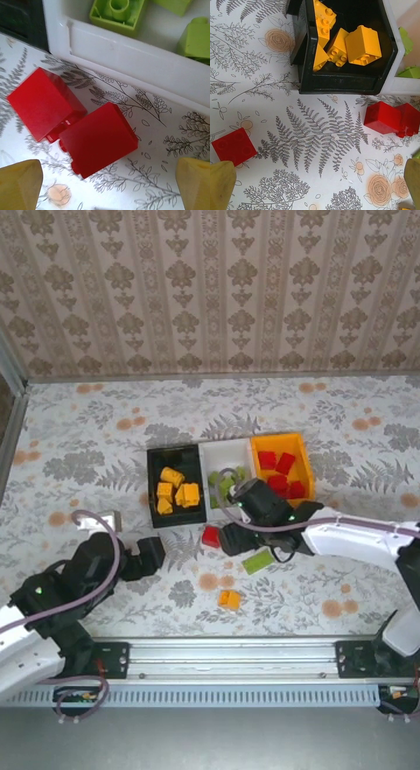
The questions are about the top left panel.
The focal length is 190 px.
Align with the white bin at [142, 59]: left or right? Right.
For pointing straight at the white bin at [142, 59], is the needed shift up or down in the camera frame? Up.
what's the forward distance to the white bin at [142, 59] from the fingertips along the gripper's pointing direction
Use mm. Around 28 mm.
